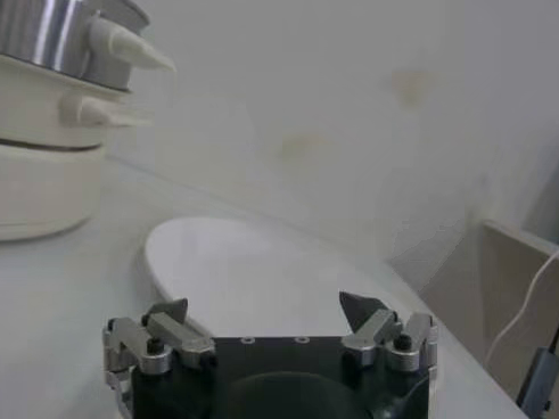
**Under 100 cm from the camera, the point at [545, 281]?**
yes

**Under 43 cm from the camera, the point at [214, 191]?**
no

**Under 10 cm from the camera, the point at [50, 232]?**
no

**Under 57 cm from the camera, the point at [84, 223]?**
yes

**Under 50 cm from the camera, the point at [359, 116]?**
no

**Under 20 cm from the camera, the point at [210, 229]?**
no

